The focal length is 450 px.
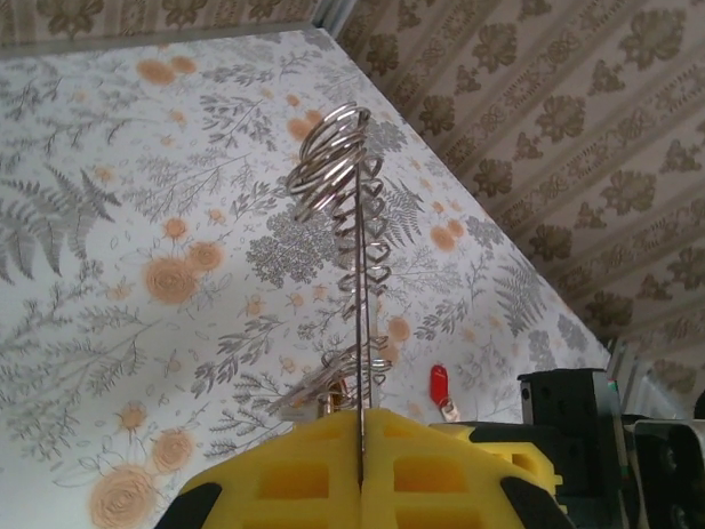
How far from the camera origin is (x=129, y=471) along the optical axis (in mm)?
309

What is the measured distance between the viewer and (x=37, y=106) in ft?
1.35

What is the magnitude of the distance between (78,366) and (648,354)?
77.6cm

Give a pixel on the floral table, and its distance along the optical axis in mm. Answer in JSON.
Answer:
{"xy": [97, 219], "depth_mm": 388}

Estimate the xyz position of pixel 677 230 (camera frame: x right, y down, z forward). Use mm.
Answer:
(446, -47, 607)

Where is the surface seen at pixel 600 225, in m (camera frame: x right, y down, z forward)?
(0.372, -0.058, 0.664)

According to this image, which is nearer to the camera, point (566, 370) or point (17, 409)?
point (566, 370)

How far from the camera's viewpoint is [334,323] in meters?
0.46

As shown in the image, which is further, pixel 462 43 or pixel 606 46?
pixel 462 43

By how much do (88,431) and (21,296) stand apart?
0.11 m

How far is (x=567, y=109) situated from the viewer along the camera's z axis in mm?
626

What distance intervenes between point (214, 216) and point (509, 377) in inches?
15.53

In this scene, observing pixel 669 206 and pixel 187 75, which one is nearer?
pixel 187 75

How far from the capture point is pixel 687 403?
0.70 m

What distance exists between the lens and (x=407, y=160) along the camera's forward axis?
67.2 centimetres

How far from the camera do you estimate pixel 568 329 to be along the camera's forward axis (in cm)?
66.1

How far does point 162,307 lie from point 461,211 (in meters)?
0.46

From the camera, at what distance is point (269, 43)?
0.65m
